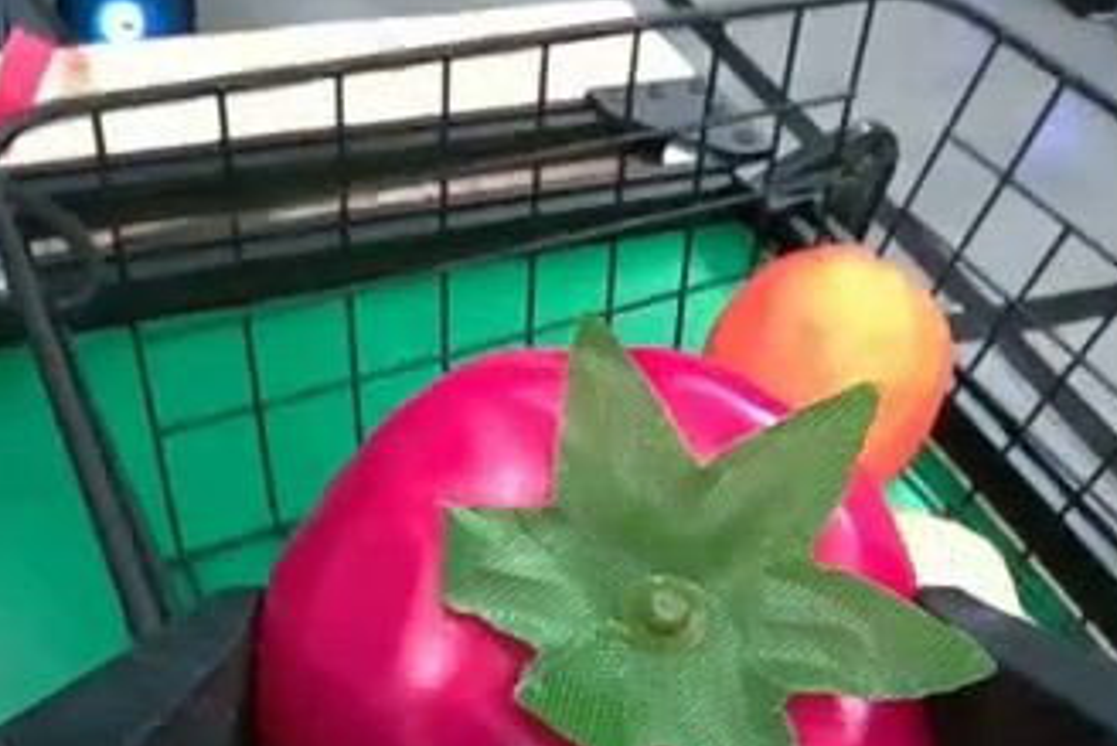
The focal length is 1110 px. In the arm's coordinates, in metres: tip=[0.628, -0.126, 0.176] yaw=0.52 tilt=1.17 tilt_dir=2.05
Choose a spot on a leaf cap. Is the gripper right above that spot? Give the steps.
Leaf cap: pixel (669, 604)
Going straight down, the gripper lands at: (615, 647)
Offset right in the picture ≈ 0.001 m
Offset up in the picture ≈ -0.011 m, after correcting for the viewing angle (in raw pixels, the point is above the landing spot)
Picture right, in the arm's axes = (cos(yaw), sin(yaw)) = (cos(0.52), sin(0.52)) = (0.868, 0.497)
Picture up, in the arm's axes = (-sin(yaw), cos(yaw)) = (-0.497, 0.868)
Move = offset right × picture right + offset up × picture up = 0.001 × (0.868, 0.497) + (-0.011) × (-0.497, 0.868) = (0.006, -0.009) m
Target = tip + move = (0.628, -0.126) + (0.006, -0.009) = (0.634, -0.135) m
Length of the move = √(0.006² + (-0.009)²) = 0.011 m
Lined up (within 0.02 m)? 0.011 < 0.02, so yes
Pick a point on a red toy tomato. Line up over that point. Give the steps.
Red toy tomato: pixel (567, 703)
Going straight down, the gripper lands at: (615, 647)
Offset right in the picture ≈ -0.007 m
Offset up in the picture ≈ -0.019 m
Picture right, in the arm's axes = (cos(yaw), sin(yaw)) = (cos(0.52), sin(0.52)) = (0.868, 0.497)
Picture up, in the arm's axes = (-sin(yaw), cos(yaw)) = (-0.497, 0.868)
Move = offset right × picture right + offset up × picture up = -0.007 × (0.868, 0.497) + (-0.019) × (-0.497, 0.868) = (0.003, -0.020) m
Target = tip + move = (0.628, -0.126) + (0.003, -0.020) = (0.631, -0.146) m
Length of the move = √(0.003² + (-0.020)²) = 0.02022 m
Lined up before the move (within 0.02 m)? 0.02022 ≥ 0.02, so no
